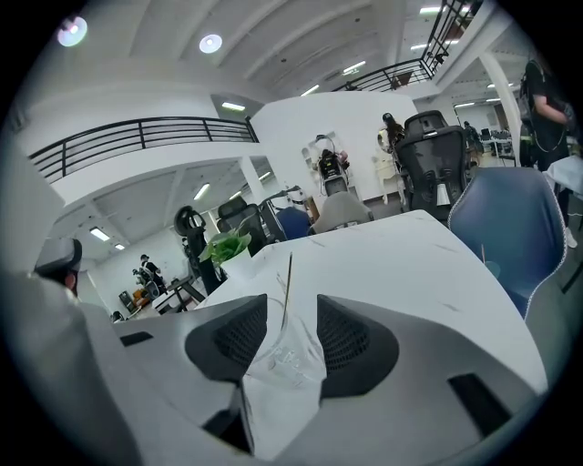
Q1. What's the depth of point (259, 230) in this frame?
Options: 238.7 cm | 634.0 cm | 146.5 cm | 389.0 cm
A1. 146.5 cm

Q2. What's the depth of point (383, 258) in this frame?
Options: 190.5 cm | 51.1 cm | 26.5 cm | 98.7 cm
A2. 26.5 cm

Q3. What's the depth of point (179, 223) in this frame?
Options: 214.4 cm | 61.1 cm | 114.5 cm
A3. 61.1 cm

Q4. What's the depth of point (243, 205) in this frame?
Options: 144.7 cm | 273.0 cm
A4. 144.7 cm

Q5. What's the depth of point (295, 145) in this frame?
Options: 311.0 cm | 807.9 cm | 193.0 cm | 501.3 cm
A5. 311.0 cm

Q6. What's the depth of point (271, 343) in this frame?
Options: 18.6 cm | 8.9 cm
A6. 18.6 cm

